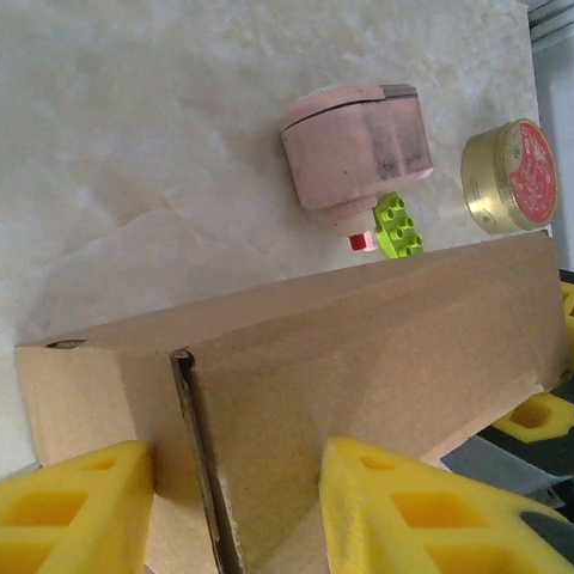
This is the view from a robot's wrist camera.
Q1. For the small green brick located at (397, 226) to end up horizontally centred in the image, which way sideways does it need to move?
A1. left

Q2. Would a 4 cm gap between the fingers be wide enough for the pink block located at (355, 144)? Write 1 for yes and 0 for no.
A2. 0

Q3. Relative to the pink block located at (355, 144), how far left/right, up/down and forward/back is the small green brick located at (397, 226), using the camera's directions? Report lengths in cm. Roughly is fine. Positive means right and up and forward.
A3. (+5, -3, +8)

